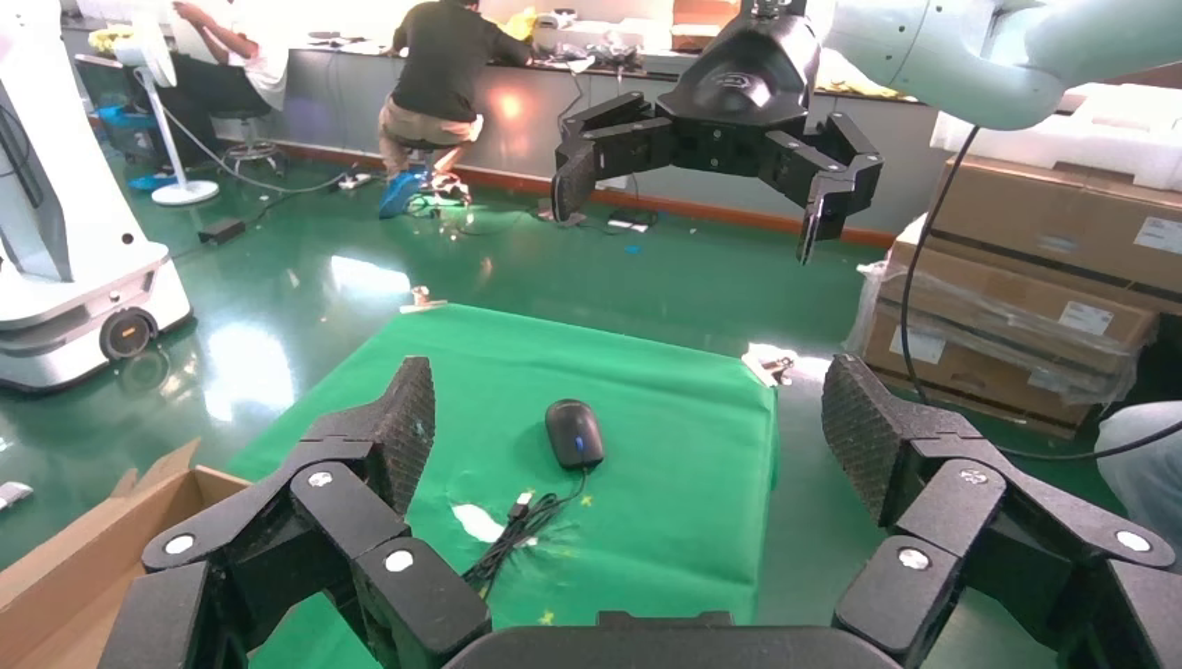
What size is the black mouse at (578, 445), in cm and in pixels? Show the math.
Physical size ≈ 8.9 cm
Edges: (563, 400), (587, 472)
Size in the image = √((587 - 563)² + (472 - 400)²) = 76 px
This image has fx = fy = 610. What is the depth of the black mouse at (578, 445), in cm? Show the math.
Depth = focal length · physical size / size in the image = 610 · 8.9 / 76 = 71.4 cm
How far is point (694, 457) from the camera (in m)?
0.712
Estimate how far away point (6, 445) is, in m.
1.696
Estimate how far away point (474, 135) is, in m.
3.169
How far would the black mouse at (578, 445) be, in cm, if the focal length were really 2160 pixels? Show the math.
Depth = focal length · physical size / size in the image = 2160 · 8.9 / 76 = 252.9 cm
